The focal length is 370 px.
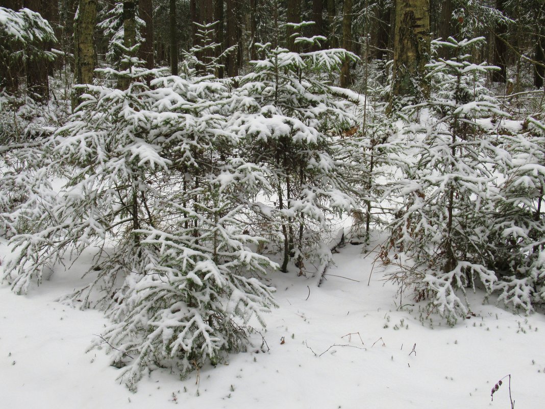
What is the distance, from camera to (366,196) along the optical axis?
20.2ft

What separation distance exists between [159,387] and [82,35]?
7668 mm

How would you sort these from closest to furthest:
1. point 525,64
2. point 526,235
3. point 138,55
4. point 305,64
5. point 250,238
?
1. point 250,238
2. point 526,235
3. point 305,64
4. point 138,55
5. point 525,64

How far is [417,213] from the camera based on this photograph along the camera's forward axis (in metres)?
5.12

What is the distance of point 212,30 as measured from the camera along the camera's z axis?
309 inches

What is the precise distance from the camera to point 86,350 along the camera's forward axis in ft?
12.3

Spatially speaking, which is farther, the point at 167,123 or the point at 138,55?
the point at 138,55

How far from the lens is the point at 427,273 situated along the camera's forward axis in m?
5.13

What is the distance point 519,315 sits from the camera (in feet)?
15.3

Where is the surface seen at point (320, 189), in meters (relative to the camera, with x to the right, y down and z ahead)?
(0.75, -0.24, 5.84)

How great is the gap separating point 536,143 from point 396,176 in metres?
6.08

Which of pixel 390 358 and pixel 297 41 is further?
pixel 297 41

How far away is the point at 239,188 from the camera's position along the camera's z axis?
18.0 feet

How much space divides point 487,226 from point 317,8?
1503 cm

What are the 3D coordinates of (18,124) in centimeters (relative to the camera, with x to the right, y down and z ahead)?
(-616, -194, 906)

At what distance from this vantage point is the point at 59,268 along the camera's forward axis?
19.9 feet

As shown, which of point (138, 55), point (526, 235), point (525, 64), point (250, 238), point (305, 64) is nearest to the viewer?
point (250, 238)

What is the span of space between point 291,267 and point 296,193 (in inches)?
52.2

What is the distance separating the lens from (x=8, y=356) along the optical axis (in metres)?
4.00

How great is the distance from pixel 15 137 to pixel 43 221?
381 centimetres

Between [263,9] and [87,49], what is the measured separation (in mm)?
24954

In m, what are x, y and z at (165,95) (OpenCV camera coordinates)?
(-1.49, -1.51, 5.17)

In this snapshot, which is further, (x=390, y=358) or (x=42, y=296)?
(x=42, y=296)
